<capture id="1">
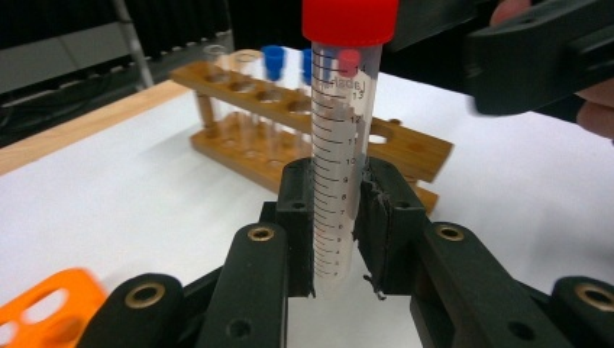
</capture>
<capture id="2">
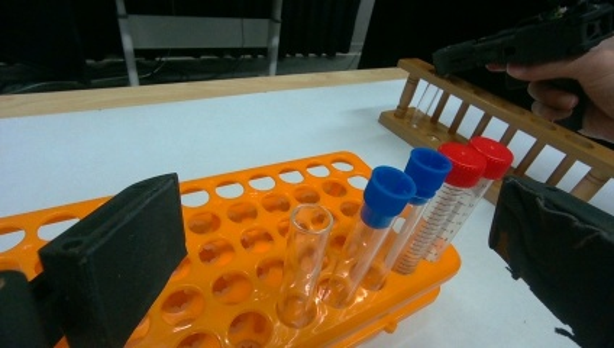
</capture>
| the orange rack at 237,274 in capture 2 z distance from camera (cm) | 15.6 |
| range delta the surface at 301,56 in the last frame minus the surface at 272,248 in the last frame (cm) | 234.1 |
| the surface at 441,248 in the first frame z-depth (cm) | 6.6 |
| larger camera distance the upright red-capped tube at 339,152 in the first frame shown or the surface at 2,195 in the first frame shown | surface at 2,195 in the first frame shown |
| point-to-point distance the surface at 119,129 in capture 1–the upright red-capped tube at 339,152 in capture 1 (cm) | 36.9 |
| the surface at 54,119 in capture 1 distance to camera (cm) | 156.3 |
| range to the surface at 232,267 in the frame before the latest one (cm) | 6.1 |
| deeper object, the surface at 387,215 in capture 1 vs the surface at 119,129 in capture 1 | surface at 119,129 in capture 1 |
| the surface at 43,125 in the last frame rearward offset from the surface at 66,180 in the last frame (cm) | 5.1 |
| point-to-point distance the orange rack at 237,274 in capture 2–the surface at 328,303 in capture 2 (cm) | 4.6 |
